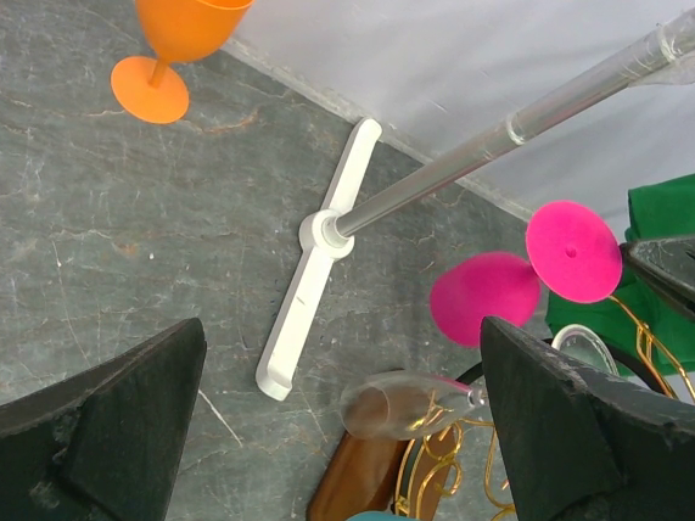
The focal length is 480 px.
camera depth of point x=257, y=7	50 cm
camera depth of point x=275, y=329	45 cm
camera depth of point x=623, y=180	69 cm
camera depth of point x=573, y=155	65 cm
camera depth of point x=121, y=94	45 cm
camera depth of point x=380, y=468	47 cm
